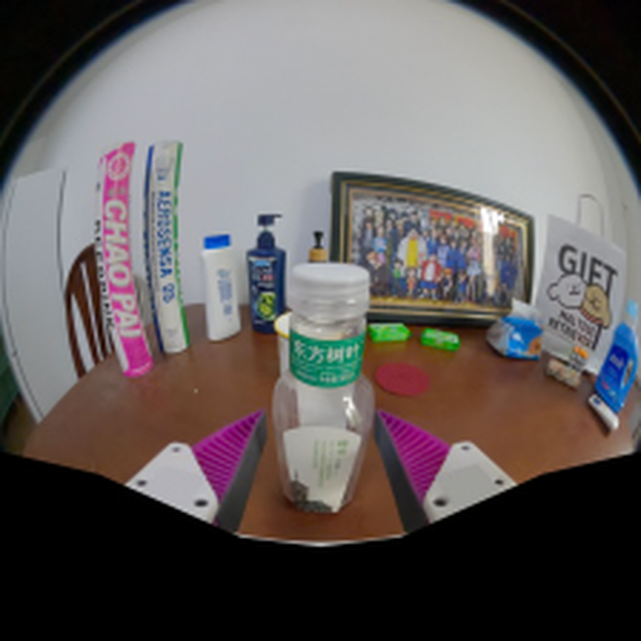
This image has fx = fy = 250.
Question: How far from the camera would you say the pink box at (124, 258) is? Report lengths in centimetres. Round it.
Answer: 27

Question: How far is the white-green box at (167, 244) from me, looking through this camera? Report lengths in centimetres. Round it.
Answer: 34

Question: I want to know how far the white bottle at (221, 287) is from the camera. Report lengths in centimetres. Round it.
Answer: 44

Question: Find the distance between the dark blue pump bottle at (267, 273) and the camera. Report lengths in centimetres. Round it.
Answer: 45

Question: I'm trying to figure out if pixel (175, 359) or pixel (487, 253) is closer to the camera. Which?
Answer: pixel (175, 359)

